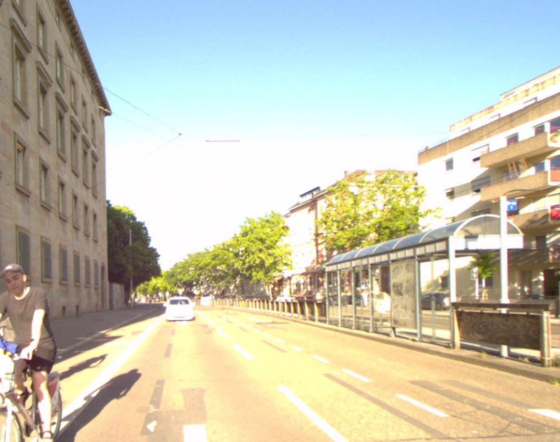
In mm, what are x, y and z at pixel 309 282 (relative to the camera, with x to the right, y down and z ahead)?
(3844, 9686, 67196)

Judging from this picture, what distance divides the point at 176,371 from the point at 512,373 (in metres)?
6.22

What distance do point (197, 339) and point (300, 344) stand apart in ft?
12.7

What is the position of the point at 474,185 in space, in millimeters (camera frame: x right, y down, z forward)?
(16208, -2603, 43556)

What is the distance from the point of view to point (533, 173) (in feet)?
128

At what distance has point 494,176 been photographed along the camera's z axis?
41.9 metres

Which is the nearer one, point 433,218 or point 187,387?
point 187,387

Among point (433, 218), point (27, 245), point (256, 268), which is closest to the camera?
point (27, 245)

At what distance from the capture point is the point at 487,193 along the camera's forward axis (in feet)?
132

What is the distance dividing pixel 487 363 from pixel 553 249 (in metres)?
30.3

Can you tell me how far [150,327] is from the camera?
20.3 m

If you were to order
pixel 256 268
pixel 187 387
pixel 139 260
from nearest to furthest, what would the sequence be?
pixel 187 387 < pixel 139 260 < pixel 256 268

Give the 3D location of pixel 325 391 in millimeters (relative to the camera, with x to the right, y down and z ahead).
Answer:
(714, 2822, 6982)

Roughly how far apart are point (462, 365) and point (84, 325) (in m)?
18.0

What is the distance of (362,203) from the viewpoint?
48566 mm

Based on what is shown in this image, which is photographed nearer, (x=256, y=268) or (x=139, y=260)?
(x=139, y=260)

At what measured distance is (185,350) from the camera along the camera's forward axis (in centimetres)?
1201

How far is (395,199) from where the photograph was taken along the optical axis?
145ft

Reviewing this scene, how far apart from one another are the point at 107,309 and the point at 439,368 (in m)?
33.1

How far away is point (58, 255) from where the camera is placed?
22.7m

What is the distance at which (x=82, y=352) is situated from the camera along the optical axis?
11.5 meters

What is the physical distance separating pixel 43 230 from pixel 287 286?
5612 cm

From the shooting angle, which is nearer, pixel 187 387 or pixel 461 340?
pixel 187 387
